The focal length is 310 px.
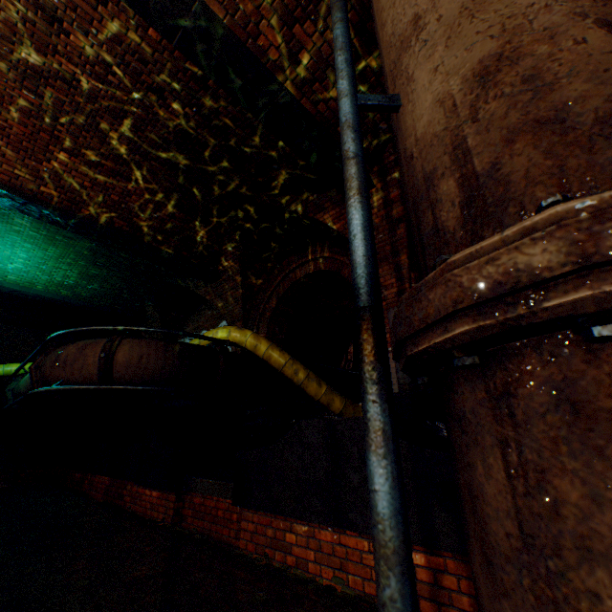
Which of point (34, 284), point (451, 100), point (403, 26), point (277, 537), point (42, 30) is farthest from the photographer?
point (34, 284)

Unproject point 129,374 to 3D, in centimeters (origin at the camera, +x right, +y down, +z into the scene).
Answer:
(-317, 123, 550)

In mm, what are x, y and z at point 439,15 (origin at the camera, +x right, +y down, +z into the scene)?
(550, -1198, 1263)

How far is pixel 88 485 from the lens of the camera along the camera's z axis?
8.03m

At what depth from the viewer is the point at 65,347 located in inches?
232

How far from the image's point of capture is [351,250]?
1112 millimetres

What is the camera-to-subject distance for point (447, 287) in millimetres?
793

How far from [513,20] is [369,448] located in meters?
1.45

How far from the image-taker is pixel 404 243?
566cm

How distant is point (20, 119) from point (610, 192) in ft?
23.5

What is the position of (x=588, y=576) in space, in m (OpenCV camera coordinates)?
(0.53, 0.51, 0.58)

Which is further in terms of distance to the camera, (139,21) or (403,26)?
(139,21)

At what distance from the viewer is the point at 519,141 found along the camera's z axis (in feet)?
2.86

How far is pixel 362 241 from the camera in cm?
109

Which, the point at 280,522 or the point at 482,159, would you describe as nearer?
the point at 482,159

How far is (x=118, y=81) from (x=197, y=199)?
7.88 ft

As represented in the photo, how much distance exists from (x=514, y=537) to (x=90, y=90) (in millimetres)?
6376

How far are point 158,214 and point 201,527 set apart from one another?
604 centimetres

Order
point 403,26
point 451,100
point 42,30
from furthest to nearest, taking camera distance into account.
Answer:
point 42,30 > point 403,26 > point 451,100

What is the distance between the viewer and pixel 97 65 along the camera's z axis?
13.5 feet

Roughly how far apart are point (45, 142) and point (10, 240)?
13.8ft

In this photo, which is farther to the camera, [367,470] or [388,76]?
[388,76]

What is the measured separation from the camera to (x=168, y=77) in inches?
163
